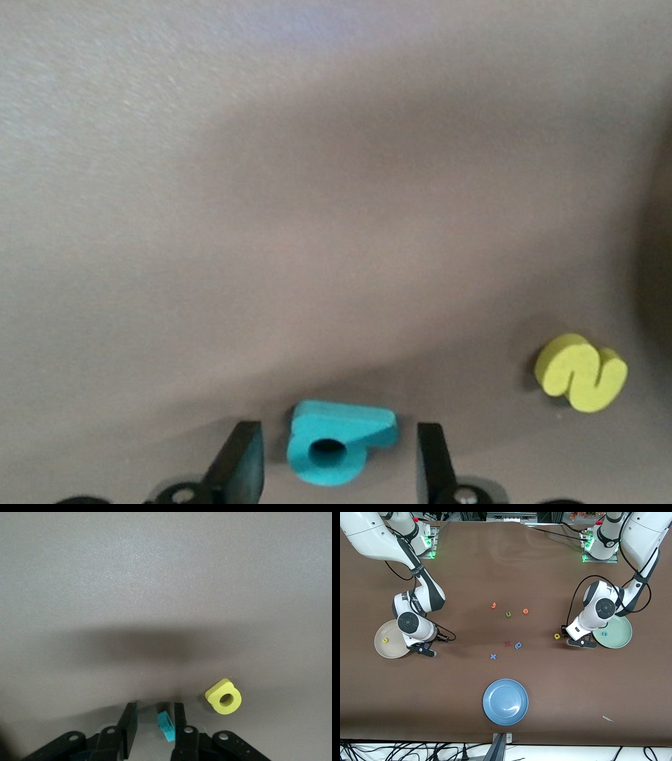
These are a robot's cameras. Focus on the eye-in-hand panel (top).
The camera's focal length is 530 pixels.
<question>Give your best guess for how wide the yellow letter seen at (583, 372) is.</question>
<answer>Approximately 1.8 cm.</answer>
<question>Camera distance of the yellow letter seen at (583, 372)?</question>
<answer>Approximately 15.5 cm.</answer>
